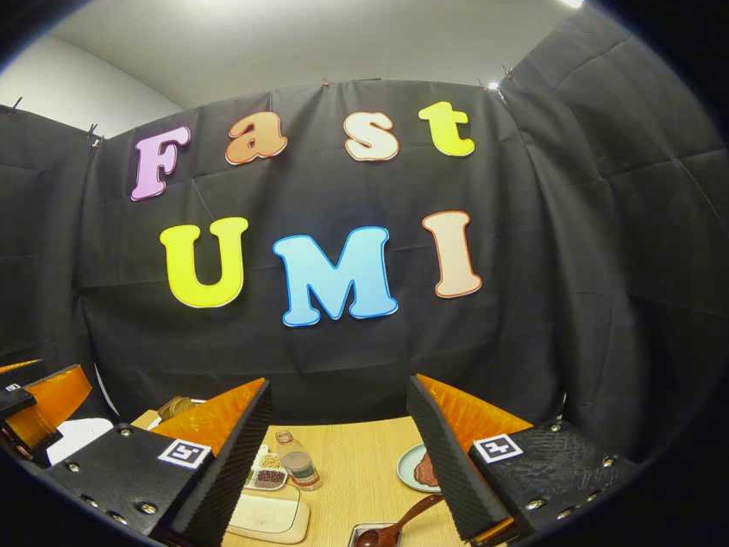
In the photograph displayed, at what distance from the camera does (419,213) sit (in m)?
0.859

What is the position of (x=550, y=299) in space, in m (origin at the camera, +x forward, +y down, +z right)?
(0.797, 0.107, 0.647)

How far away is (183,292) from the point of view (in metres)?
0.777

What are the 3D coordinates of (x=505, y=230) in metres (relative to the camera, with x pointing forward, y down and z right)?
(0.857, -0.160, 0.487)

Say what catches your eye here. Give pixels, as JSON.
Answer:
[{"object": "rice tray", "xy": [266, 514]}, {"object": "dark wooden spoon", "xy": [397, 526]}]

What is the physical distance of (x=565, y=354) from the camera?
2.334 ft

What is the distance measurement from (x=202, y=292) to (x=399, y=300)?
632mm

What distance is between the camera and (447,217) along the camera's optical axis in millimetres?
858

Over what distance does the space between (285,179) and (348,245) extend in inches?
13.03

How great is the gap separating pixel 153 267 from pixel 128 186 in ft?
1.257

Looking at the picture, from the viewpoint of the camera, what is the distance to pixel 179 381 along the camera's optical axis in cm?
78.1

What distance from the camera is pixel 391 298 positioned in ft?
2.717

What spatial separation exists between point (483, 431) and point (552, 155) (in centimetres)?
108.7

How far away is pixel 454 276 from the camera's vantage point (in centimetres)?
83.9

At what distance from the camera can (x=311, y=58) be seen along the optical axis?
5.286ft
